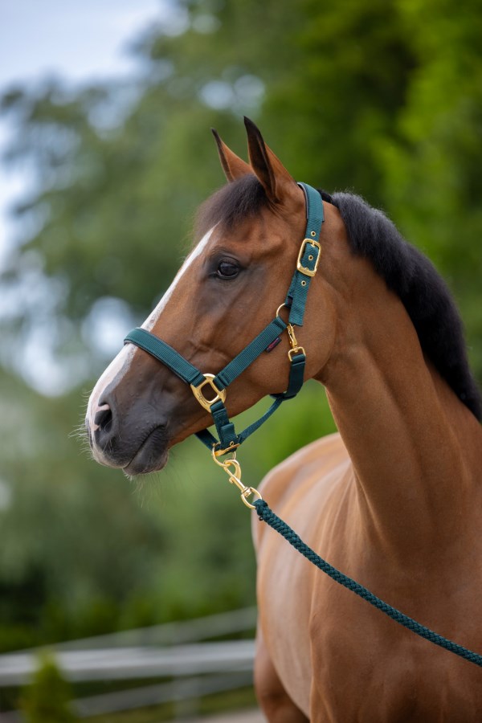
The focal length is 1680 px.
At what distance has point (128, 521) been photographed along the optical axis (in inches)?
1470

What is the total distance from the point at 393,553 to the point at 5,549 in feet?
92.7

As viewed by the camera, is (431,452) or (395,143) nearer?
(431,452)

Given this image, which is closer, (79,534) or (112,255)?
(79,534)

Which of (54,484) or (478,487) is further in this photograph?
(54,484)

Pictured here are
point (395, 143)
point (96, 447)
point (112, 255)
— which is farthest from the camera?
point (112, 255)

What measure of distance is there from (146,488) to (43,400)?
32.1 metres

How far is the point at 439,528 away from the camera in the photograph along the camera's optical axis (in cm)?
523

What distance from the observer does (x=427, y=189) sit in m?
25.0

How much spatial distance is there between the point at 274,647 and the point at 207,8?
40310mm

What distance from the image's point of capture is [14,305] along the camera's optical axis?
5091 cm

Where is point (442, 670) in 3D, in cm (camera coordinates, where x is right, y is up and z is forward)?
(60, -93, 505)

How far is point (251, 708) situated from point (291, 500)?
11955 mm

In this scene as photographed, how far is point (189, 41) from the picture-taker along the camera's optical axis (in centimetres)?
4578

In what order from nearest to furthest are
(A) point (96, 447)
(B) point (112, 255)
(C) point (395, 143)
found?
(A) point (96, 447), (C) point (395, 143), (B) point (112, 255)

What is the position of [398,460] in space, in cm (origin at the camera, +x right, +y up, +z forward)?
(49, -31, 520)

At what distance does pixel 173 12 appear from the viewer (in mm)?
50156

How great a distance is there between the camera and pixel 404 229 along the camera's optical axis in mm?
26219

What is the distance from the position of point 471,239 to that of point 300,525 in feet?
51.9

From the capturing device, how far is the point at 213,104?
43.3 metres

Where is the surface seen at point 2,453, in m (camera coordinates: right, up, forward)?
(-4.88, -1.88, 34.31)

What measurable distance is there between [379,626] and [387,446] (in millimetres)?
558

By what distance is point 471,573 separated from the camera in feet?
16.9
